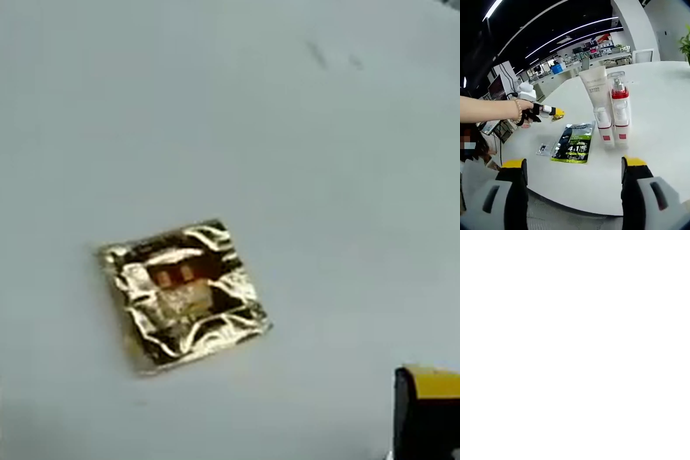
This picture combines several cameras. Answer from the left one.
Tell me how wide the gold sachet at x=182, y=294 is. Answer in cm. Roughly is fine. Maybe 6 cm.
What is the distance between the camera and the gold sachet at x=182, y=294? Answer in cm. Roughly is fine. Around 16 cm.
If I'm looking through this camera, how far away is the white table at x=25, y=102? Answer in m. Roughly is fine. About 0.23 m.
